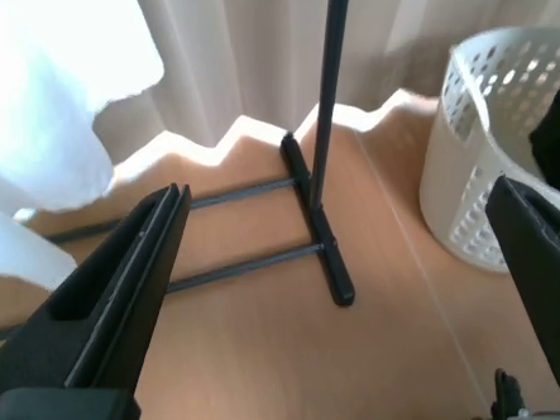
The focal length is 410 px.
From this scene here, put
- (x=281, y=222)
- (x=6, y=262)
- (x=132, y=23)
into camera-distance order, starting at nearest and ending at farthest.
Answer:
(x=6, y=262)
(x=132, y=23)
(x=281, y=222)

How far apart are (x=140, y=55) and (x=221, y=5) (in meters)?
0.171

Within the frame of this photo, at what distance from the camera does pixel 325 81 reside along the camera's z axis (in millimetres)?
536

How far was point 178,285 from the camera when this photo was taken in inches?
30.90

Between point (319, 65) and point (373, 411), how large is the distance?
0.635 m

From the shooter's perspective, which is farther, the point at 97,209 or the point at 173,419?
the point at 97,209

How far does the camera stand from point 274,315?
2.505ft

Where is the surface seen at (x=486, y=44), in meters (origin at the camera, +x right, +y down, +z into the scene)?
(0.355, -0.285, 0.688)

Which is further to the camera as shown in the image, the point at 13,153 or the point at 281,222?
the point at 281,222

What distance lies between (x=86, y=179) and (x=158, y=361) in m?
0.370

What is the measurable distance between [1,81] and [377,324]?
646 millimetres

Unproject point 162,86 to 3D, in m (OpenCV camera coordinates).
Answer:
(-0.214, -0.227, 0.777)

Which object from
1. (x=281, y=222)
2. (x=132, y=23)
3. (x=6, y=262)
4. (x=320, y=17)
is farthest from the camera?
(x=281, y=222)

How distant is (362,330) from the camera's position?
74.3cm

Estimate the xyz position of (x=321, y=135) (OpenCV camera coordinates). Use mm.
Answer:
(65, -114, 632)

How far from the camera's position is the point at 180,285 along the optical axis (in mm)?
785

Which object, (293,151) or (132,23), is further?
(293,151)

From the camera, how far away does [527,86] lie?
30.75 inches

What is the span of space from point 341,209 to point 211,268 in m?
0.294

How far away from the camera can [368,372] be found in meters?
0.706

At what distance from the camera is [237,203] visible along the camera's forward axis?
2.909ft

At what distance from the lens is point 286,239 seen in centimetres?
83.9

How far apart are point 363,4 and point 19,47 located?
57.1 cm
